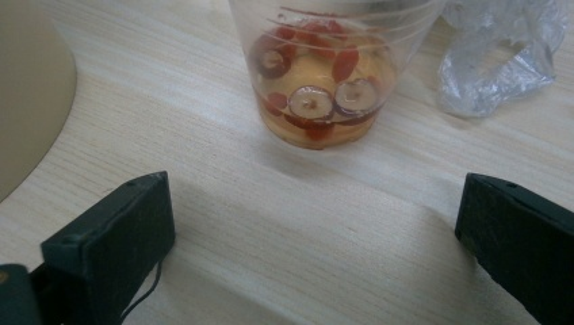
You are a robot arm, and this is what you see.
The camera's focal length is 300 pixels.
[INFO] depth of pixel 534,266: 6.1 cm.
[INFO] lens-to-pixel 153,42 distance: 13.6 cm.
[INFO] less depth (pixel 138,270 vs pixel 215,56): Pixel 138,270.
